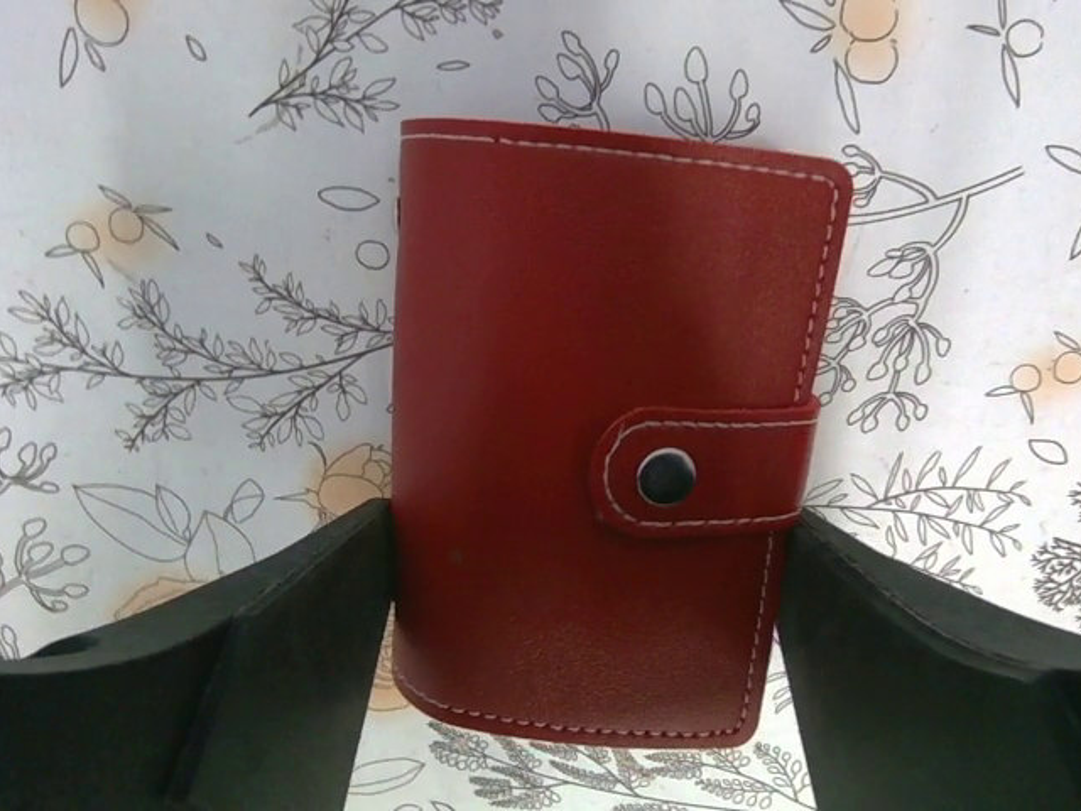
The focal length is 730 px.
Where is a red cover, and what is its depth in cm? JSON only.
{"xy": [619, 261], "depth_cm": 10.9}
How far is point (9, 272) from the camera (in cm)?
14.0
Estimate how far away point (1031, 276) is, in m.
0.14
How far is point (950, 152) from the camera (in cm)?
13.6
